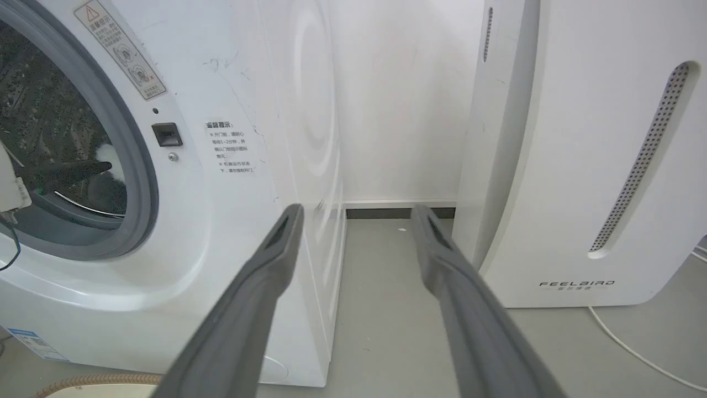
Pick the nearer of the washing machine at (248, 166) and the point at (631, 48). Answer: washing machine at (248, 166)
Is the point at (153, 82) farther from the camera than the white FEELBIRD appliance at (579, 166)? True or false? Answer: False.
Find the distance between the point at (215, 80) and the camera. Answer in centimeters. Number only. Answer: 20.4
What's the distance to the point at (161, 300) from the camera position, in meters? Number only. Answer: 0.362
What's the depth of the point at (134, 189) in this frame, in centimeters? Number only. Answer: 28.3
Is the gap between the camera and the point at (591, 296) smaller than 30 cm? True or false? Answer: False.
